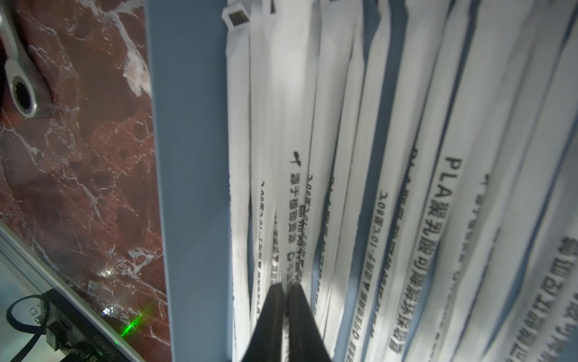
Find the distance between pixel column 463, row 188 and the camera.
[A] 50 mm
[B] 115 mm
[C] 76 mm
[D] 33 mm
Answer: [C] 76 mm
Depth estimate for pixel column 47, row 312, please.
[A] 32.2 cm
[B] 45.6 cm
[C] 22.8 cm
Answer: [C] 22.8 cm
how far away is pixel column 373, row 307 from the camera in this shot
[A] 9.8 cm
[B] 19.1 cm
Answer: [A] 9.8 cm
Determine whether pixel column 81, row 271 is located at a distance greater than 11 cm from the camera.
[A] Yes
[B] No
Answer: [A] Yes
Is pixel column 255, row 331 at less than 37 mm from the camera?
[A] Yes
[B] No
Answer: [B] No
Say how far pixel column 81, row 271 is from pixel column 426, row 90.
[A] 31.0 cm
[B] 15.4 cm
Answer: [A] 31.0 cm
